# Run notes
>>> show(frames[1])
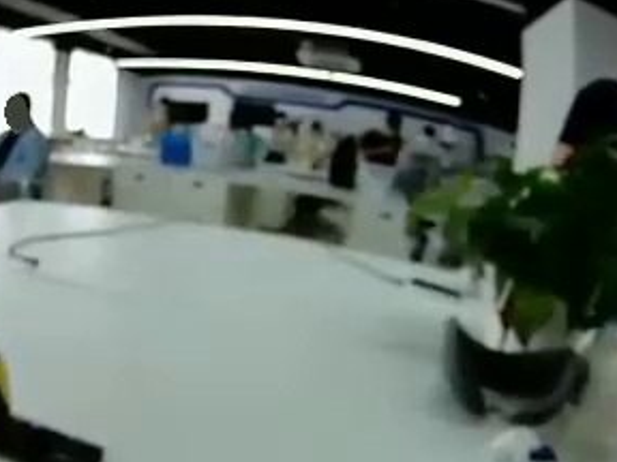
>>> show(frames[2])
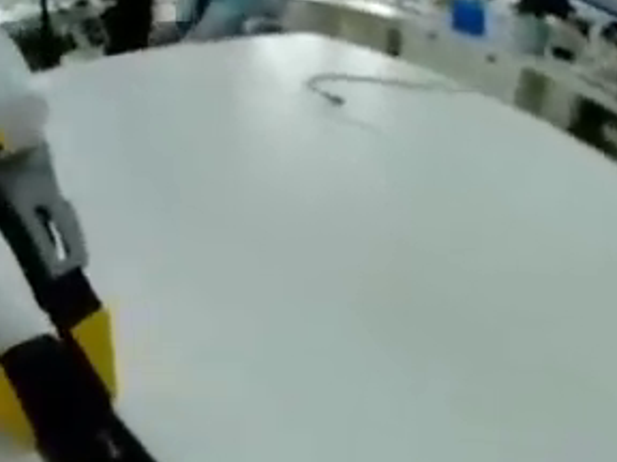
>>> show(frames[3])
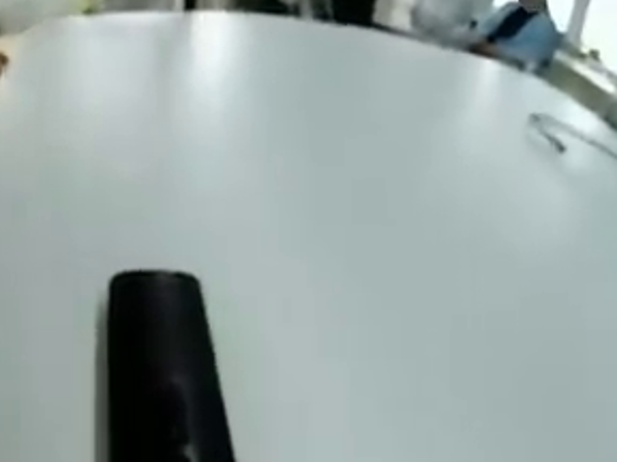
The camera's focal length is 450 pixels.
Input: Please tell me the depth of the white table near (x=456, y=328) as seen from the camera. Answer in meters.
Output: 0.20 m.
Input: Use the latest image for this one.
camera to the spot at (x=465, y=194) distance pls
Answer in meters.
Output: 0.32 m.
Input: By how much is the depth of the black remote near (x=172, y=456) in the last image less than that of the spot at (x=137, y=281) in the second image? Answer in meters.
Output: 0.18 m.
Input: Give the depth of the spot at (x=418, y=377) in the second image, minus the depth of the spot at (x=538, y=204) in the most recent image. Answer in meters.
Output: -0.09 m.
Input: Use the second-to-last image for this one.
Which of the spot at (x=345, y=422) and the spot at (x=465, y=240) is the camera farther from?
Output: The spot at (x=465, y=240).
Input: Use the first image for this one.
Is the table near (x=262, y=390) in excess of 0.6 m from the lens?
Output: Nope.
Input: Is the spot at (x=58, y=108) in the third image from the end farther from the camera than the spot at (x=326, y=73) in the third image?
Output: Yep.
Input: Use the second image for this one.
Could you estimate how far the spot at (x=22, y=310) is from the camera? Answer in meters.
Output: 0.23 m.
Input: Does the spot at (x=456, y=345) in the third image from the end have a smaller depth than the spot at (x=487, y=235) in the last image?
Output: Nope.
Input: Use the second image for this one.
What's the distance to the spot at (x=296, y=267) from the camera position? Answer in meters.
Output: 0.32 m.
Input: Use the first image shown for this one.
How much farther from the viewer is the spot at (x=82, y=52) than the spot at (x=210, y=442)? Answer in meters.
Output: 4.02 m.
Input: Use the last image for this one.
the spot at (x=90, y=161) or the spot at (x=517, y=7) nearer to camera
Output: The spot at (x=90, y=161).
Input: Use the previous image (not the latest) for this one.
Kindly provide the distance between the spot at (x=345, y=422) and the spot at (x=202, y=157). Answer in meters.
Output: 0.31 m.
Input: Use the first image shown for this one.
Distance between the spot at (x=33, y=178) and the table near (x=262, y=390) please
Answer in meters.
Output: 2.47 m.
